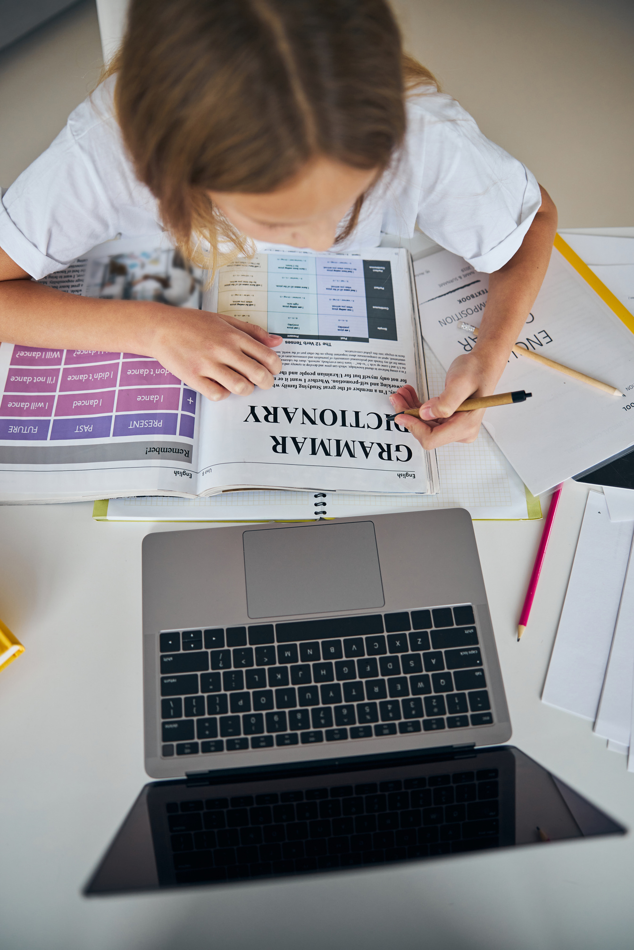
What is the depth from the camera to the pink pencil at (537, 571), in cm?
54.3
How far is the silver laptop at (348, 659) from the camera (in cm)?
49.8
